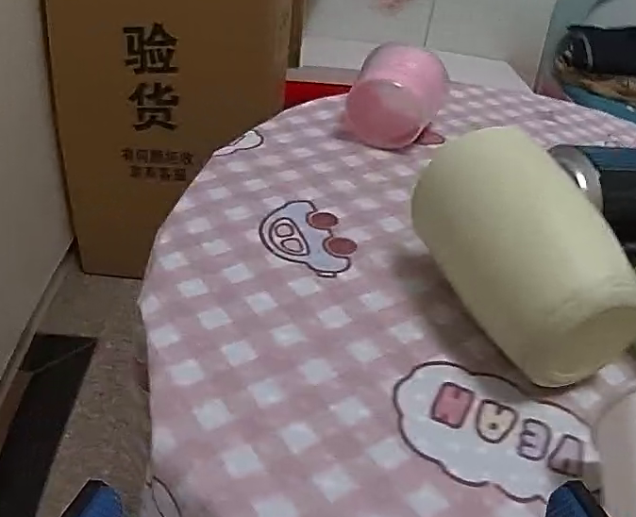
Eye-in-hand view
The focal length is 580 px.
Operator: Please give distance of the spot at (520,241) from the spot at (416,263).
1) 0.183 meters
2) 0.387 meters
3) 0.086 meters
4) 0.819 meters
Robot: 3
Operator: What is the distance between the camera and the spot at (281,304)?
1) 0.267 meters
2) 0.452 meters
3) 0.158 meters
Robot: 1
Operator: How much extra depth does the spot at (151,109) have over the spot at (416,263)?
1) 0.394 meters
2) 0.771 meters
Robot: 2
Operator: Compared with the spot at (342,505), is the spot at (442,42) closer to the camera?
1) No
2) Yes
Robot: 1
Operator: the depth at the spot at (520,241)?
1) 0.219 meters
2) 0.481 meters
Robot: 1
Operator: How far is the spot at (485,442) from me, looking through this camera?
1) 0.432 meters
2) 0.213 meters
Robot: 2
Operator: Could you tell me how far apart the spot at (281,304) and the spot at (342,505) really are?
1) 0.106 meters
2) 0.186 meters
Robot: 1
